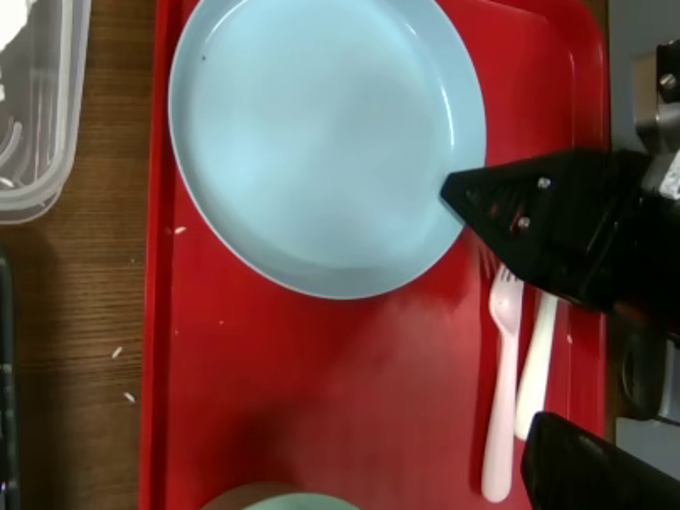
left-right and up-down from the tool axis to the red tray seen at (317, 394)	Right 1 in, down 5 in
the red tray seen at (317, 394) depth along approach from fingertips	6 in
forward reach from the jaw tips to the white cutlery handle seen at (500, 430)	7 in
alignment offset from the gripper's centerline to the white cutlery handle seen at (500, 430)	Right 6 in, down 7 in
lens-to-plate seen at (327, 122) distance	12 in
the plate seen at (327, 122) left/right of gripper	Right
